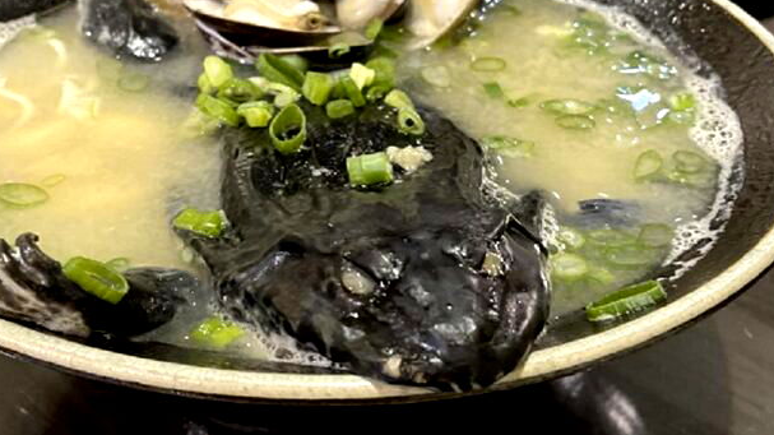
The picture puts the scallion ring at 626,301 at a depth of 320 mm.
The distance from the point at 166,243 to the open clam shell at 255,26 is 84 mm.
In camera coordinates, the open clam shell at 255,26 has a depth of 413 mm.
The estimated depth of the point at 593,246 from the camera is 354 mm.
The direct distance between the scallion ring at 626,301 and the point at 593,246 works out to 36 mm.
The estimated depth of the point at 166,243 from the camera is 359 mm.
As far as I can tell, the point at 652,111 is 412 mm from the camera.
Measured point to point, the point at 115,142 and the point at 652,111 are 157 mm apart.
